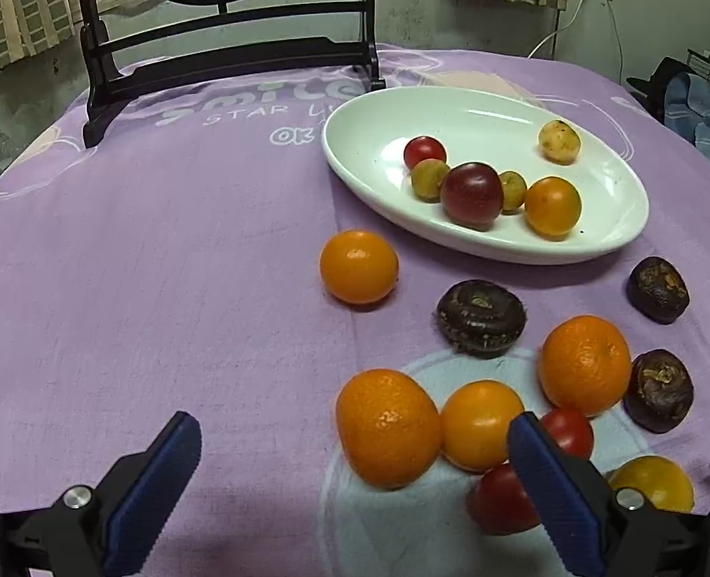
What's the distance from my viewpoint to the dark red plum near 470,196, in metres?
0.224 metres
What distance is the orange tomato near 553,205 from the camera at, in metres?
0.219 metres
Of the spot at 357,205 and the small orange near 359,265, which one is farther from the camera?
the spot at 357,205
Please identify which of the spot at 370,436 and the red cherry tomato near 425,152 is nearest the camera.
the spot at 370,436
